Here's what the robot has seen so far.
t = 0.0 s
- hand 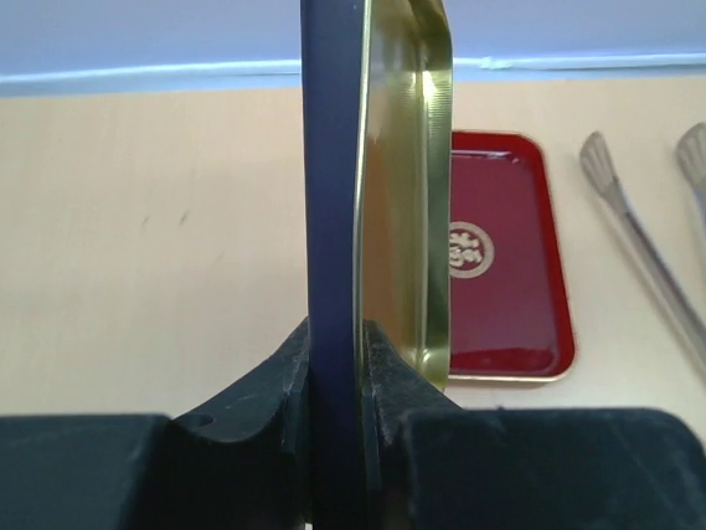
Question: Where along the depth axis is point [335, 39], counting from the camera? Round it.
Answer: 9 cm

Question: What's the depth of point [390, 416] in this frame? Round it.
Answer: 7 cm

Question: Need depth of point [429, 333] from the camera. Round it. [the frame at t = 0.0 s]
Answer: 26 cm

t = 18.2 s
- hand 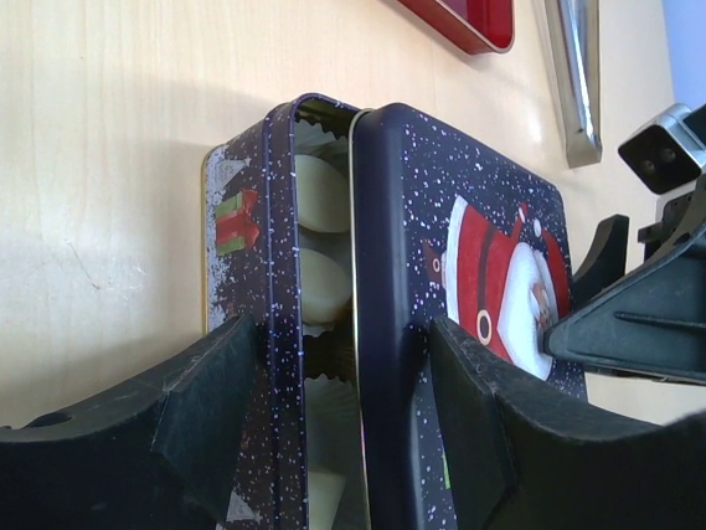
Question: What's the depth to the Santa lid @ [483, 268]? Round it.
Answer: 18 cm

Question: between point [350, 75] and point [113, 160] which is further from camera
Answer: Point [350, 75]

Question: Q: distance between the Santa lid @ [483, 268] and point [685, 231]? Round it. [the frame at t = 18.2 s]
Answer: 11 cm

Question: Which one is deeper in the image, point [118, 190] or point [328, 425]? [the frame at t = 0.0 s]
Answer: Point [118, 190]

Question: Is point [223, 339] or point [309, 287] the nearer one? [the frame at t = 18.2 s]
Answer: Point [223, 339]

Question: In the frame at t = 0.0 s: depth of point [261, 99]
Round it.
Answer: 50 cm

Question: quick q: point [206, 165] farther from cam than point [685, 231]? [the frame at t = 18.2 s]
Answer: No

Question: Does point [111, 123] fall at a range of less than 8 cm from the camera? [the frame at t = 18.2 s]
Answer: No

